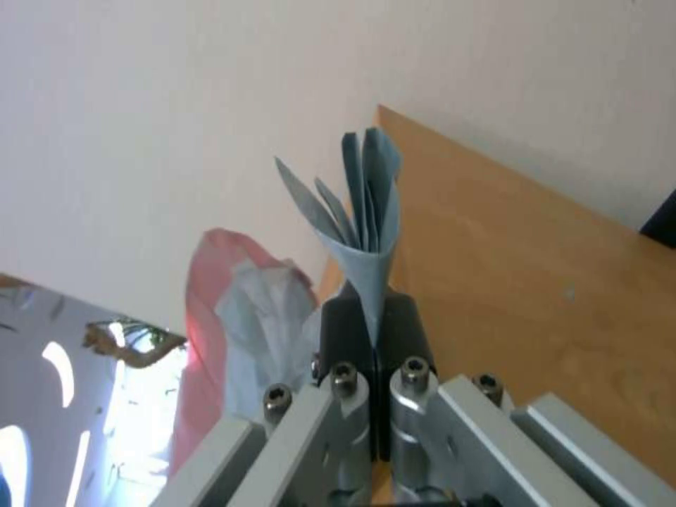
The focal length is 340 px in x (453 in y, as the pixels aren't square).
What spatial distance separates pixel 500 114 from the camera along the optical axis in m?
0.41

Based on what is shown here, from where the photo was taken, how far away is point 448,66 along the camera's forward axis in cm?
39.0

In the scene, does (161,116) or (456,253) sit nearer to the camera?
(456,253)

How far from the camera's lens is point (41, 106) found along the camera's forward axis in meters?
0.42

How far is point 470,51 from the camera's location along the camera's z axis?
1.254ft

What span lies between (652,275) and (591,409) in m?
0.24

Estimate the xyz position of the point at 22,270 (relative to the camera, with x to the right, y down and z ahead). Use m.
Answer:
(-0.505, 0.023, 0.549)

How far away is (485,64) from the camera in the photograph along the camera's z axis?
389 millimetres

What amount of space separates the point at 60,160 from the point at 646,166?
773 mm

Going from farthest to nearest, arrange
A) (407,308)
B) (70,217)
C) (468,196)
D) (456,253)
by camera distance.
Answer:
(70,217), (468,196), (456,253), (407,308)

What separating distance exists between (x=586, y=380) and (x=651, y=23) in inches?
13.60

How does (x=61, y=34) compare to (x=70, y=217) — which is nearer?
(x=61, y=34)

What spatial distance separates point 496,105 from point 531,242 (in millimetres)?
167

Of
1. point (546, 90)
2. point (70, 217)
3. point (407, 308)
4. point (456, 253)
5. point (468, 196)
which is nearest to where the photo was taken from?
point (407, 308)

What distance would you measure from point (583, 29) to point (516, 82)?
0.07 metres

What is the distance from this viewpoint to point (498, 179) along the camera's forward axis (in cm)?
37.3

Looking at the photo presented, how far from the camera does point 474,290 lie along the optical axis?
226 millimetres

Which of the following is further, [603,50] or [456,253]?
[603,50]

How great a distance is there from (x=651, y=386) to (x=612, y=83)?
0.29 metres

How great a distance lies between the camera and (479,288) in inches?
9.04

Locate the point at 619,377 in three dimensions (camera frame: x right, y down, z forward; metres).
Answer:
(0.187, 0.063, 0.226)

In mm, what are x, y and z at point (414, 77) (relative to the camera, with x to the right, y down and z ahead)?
(89, -151, 397)

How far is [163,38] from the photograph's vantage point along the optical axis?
1.255 feet
